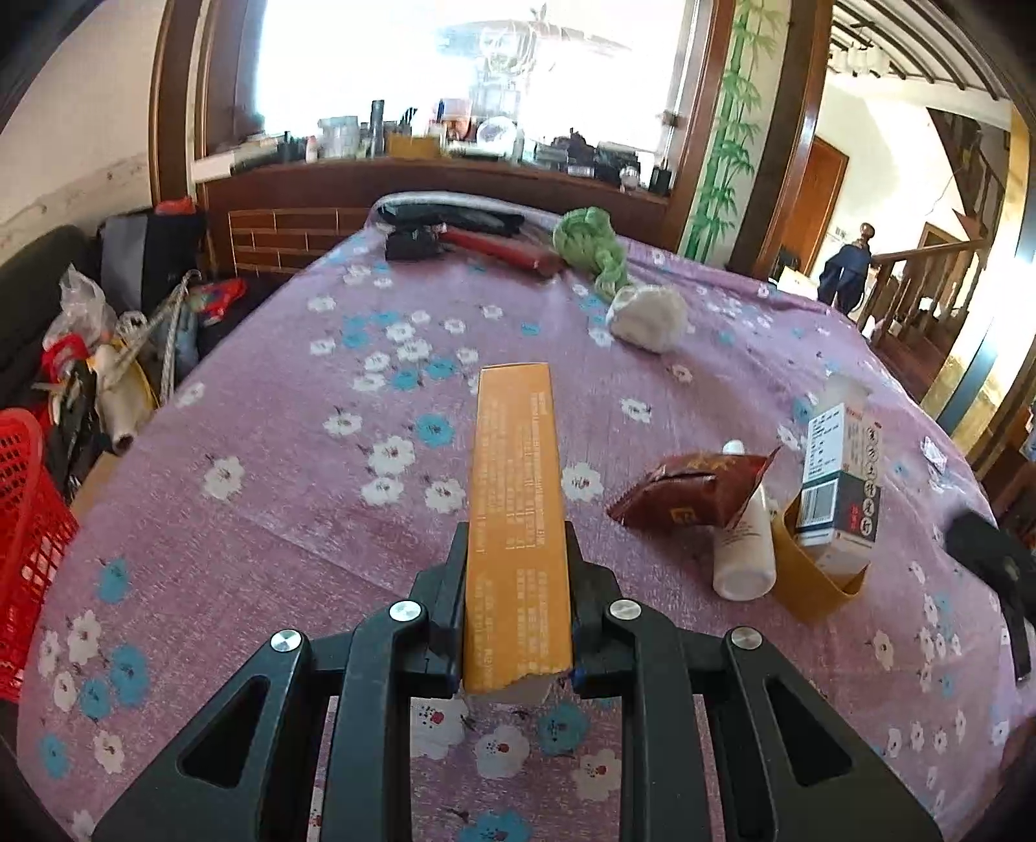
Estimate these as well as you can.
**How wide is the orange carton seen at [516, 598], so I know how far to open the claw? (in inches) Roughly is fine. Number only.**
1

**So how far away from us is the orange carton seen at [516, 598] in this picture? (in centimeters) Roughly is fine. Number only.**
8

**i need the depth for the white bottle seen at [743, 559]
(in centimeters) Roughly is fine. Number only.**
14

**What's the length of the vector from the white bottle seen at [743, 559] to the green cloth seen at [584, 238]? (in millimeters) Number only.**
396

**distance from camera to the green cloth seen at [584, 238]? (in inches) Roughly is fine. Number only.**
17

